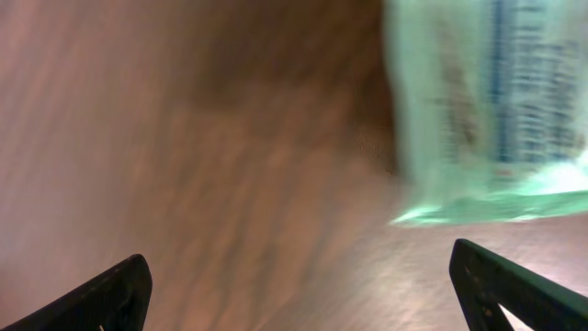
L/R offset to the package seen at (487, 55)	74 mm to the right
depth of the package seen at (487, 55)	112 mm
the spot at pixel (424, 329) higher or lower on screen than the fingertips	lower
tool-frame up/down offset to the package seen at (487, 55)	62 mm up
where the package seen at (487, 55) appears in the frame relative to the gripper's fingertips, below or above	above
